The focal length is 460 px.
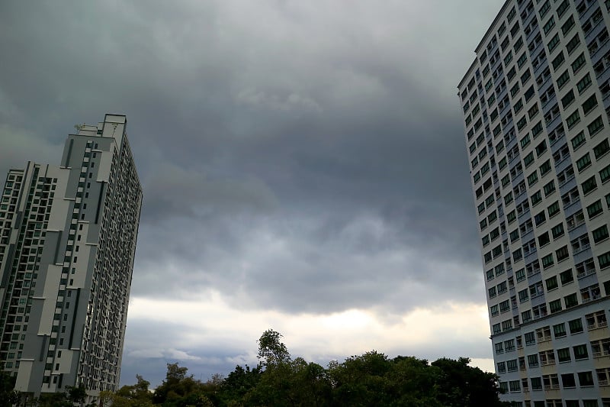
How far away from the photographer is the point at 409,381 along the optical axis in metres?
35.4

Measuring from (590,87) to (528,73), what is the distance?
16.0 metres

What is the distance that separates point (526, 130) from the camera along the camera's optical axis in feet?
249

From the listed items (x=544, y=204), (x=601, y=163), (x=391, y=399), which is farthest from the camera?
(x=544, y=204)

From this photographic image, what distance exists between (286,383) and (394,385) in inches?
336

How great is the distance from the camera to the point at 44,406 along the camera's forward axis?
67188mm

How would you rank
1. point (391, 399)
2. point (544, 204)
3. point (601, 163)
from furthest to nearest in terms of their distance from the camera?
point (544, 204)
point (601, 163)
point (391, 399)

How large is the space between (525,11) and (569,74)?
18.2 metres

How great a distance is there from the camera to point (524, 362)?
73.1m

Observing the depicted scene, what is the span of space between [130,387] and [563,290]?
231ft

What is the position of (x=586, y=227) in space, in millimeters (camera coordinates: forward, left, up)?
(59875, -36850, -3092)

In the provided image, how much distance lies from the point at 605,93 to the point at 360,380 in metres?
50.6

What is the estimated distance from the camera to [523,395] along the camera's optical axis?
7175cm

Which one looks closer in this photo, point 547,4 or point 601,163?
point 601,163

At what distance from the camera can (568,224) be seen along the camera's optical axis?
209 ft

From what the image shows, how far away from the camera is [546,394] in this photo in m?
65.2

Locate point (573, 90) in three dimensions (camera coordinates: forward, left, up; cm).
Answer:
(6456, -3780, 1592)

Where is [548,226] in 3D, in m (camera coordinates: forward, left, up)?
(68.19, -36.29, -3.41)

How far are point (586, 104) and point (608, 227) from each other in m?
17.3

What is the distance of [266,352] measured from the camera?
35062 millimetres

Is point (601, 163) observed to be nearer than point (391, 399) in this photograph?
No

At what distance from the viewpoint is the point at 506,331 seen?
259 ft

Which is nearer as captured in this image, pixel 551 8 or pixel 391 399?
pixel 391 399
